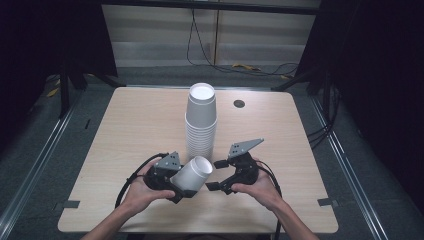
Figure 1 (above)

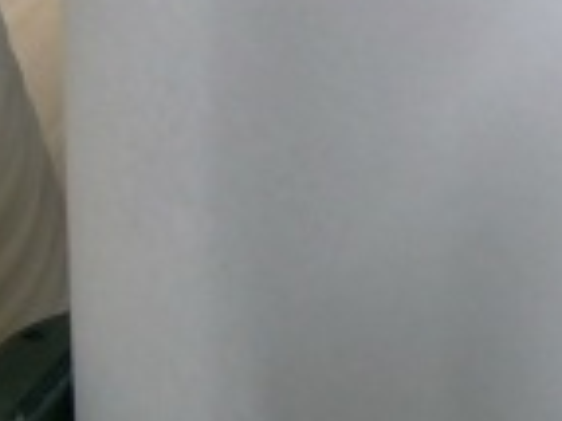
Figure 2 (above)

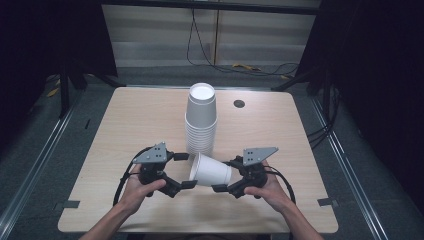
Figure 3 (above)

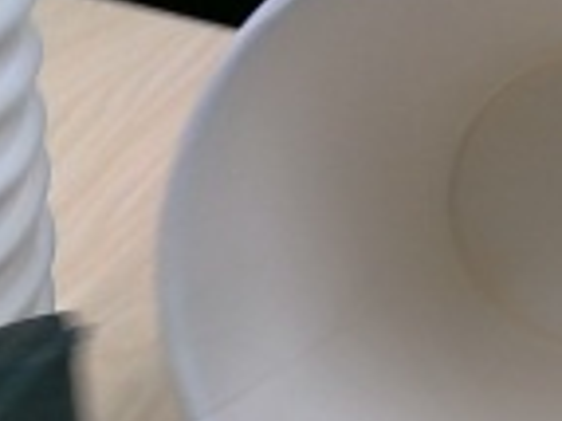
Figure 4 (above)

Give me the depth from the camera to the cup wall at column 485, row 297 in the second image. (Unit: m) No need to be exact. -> 0.05
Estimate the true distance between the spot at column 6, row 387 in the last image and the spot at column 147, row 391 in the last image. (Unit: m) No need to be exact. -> 0.22
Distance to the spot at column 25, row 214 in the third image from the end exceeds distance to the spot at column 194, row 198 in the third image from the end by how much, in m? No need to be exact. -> 0.11
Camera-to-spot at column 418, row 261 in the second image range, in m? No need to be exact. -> 0.05
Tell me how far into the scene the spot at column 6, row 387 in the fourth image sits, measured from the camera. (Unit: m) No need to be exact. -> 0.08
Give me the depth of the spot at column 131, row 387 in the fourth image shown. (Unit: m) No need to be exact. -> 0.29
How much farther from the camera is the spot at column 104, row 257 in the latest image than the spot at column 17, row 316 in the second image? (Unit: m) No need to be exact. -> 0.17
